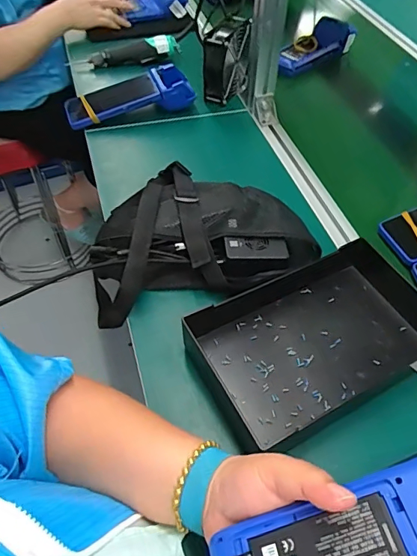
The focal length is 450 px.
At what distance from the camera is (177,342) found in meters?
0.515

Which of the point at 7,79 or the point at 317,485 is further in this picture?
the point at 7,79

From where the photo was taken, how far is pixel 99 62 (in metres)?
0.905

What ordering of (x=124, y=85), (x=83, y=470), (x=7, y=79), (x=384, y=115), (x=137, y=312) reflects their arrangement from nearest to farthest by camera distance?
1. (x=83, y=470)
2. (x=137, y=312)
3. (x=124, y=85)
4. (x=7, y=79)
5. (x=384, y=115)

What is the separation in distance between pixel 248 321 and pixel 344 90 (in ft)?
2.455

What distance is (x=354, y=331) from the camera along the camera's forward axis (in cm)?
51.9

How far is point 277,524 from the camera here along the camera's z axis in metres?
0.285

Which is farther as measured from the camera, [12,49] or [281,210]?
[12,49]

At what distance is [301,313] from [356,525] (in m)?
0.291

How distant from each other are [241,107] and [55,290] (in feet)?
3.061

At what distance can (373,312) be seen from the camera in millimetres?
539

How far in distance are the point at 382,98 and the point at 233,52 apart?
1.520 ft

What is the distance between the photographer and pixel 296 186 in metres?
0.846

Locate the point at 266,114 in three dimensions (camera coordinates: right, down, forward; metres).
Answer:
(0.107, -0.299, 0.812)

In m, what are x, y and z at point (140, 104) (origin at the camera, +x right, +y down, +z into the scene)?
(-0.117, -0.298, 0.772)

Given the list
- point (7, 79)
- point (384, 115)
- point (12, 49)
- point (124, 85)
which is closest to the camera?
point (124, 85)

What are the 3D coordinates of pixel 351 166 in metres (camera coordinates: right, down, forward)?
(0.376, -0.292, 1.159)

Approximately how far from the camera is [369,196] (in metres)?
1.202

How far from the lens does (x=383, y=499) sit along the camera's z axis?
26.7 centimetres

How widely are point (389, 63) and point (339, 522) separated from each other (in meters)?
1.024

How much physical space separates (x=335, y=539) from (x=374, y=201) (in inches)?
42.36

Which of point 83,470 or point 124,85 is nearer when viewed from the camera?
point 83,470

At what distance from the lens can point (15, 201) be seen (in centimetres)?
160.5
